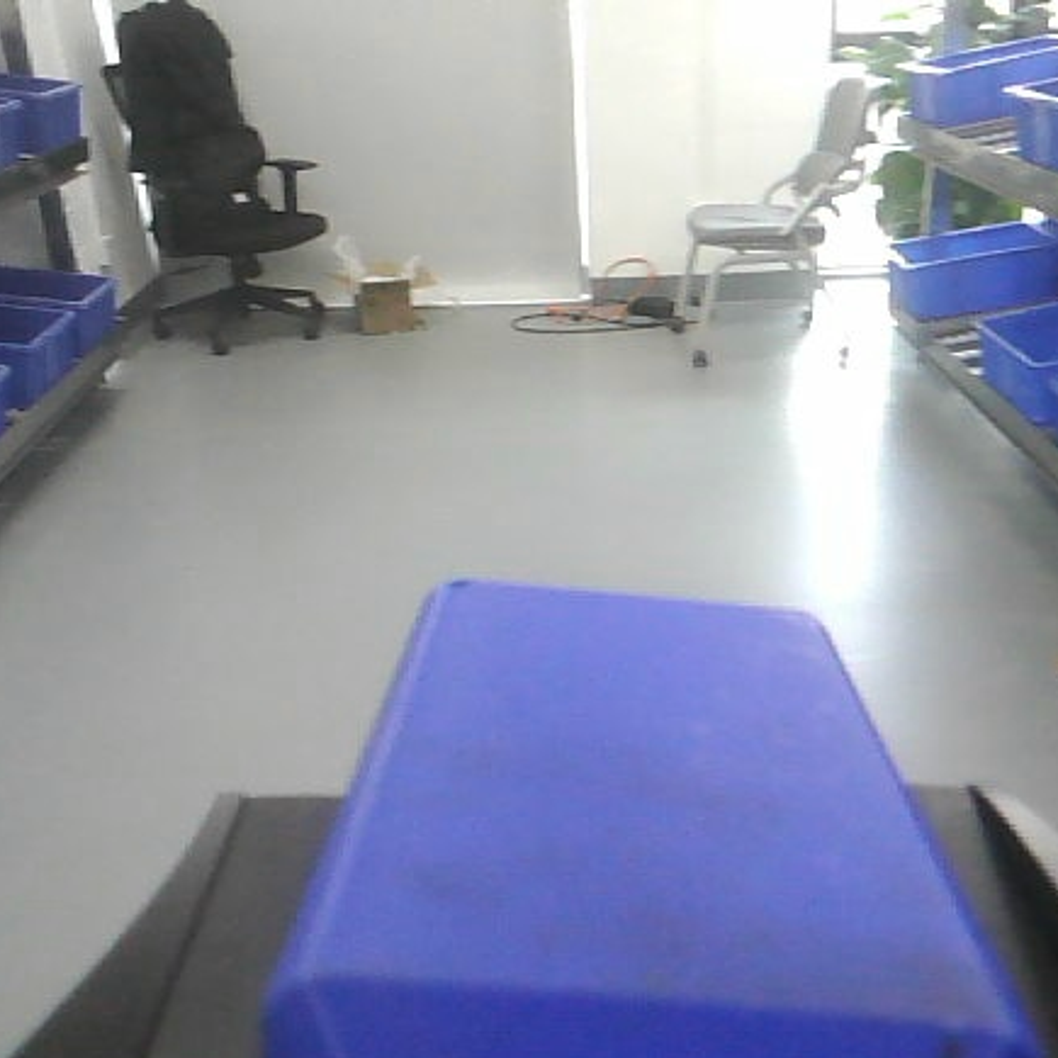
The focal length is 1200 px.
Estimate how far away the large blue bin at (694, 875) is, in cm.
7.7
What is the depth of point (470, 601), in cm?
11.0
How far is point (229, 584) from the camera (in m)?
2.520
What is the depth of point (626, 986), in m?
0.069
